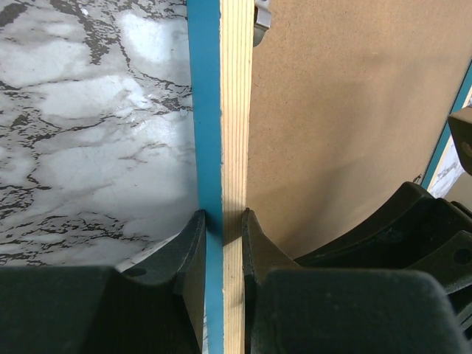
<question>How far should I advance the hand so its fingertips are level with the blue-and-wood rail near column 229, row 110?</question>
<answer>approx. 0.011 m</answer>
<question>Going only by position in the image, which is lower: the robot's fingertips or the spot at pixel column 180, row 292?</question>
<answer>the spot at pixel column 180, row 292</answer>
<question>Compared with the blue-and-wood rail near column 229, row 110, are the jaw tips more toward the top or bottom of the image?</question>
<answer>bottom</answer>
